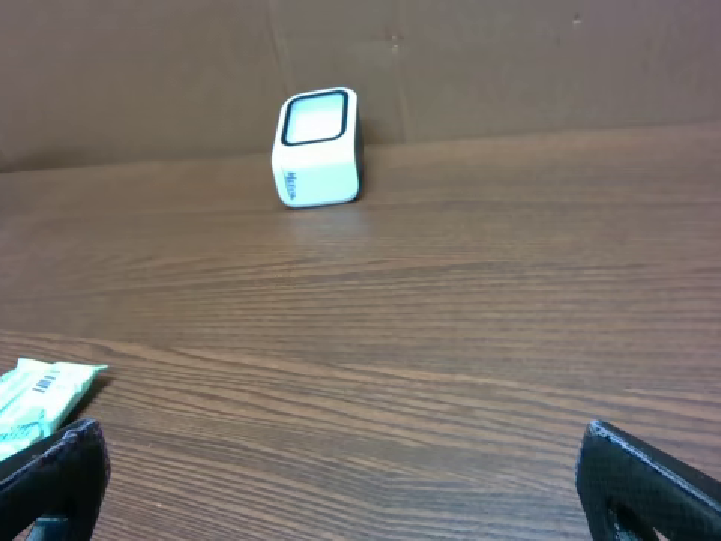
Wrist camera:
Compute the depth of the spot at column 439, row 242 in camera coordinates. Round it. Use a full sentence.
The distance from the camera to the spot at column 439, row 242 is 44 cm.
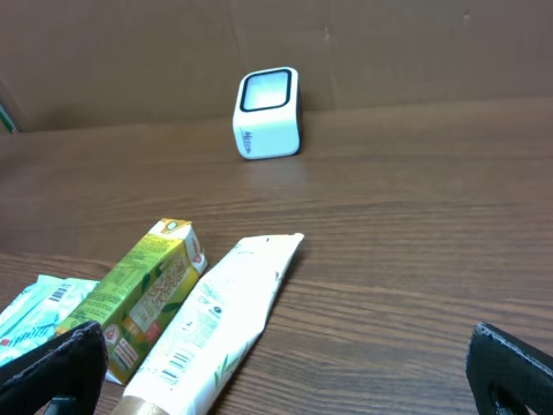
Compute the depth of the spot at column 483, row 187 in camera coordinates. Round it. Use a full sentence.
The distance from the camera to the spot at column 483, row 187 is 38 cm.
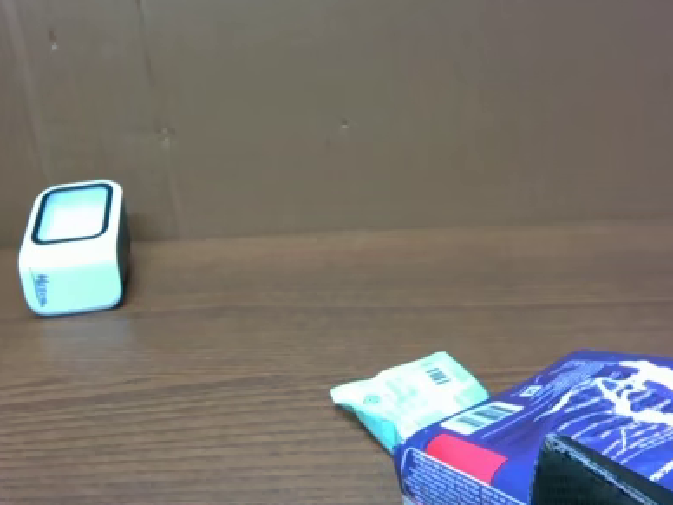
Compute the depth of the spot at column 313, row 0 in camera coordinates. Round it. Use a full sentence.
The distance from the camera to the spot at column 313, row 0 is 55 cm.
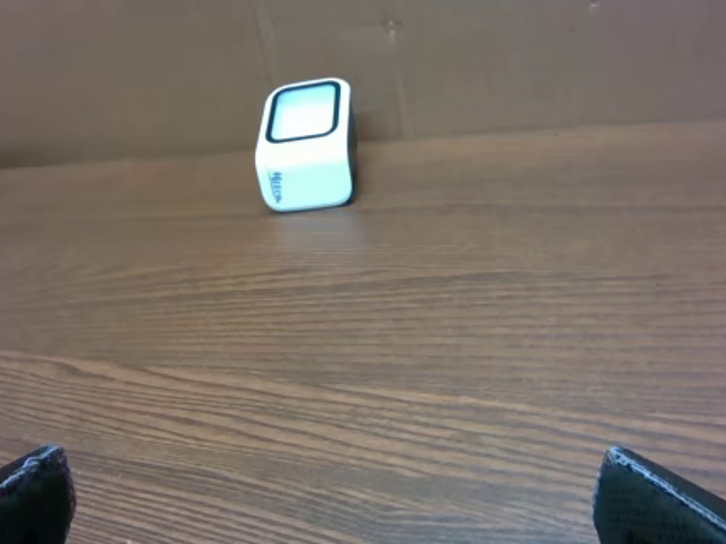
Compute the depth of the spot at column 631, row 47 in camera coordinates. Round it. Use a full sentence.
The distance from the camera to the spot at column 631, row 47 is 53 cm.
